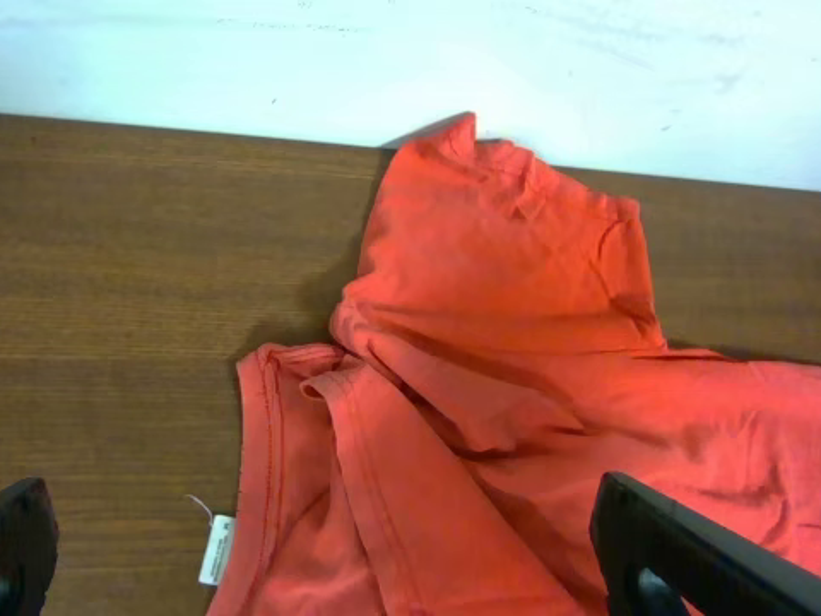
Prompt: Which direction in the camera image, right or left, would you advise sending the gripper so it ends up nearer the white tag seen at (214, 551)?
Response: left

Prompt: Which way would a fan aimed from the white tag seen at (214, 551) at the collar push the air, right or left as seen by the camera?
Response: right

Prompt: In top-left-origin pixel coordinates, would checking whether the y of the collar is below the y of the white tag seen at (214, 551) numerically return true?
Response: yes

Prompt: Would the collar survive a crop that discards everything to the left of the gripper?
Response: yes

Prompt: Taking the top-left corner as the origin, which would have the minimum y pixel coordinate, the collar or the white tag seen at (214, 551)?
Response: the collar

